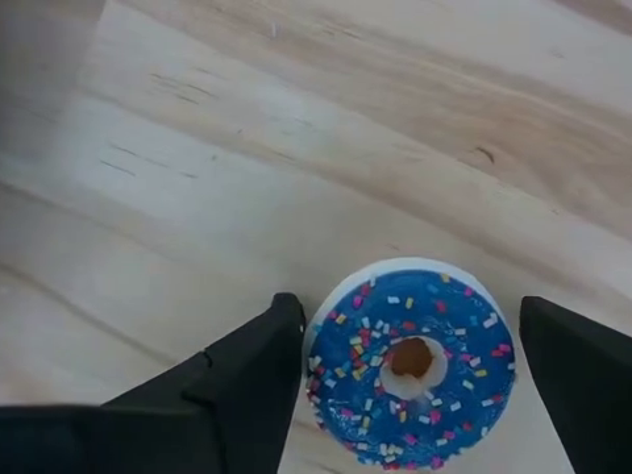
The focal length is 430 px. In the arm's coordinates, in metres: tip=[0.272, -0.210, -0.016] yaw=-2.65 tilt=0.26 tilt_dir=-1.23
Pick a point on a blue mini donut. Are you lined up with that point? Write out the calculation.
Blue mini donut: pixel (404, 435)
Going straight down, the gripper lands at: (415, 313)
Error right in the picture: about -0.005 m
Error up in the picture: about -0.019 m
Picture right, in the arm's axes = (cos(yaw), sin(yaw)) = (cos(-2.65), sin(-2.65)) = (-0.882, -0.472)
Picture up, in the arm's axes = (-sin(yaw), cos(yaw)) = (0.472, -0.882)
Move = error right * picture right + error up * picture up = -0.005 * (-0.882, -0.472) + (-0.019) * (0.472, -0.882) = (-0.005, 0.019) m
Goal = tip + move = (0.272, -0.210) + (-0.005, 0.019) = (0.267, -0.191) m
Distance to move = sqrt((-0.005)^2 + 0.019^2) = 0.01965 m
Lined up (within 0.02 m)? 0.01965 < 0.02, so yes
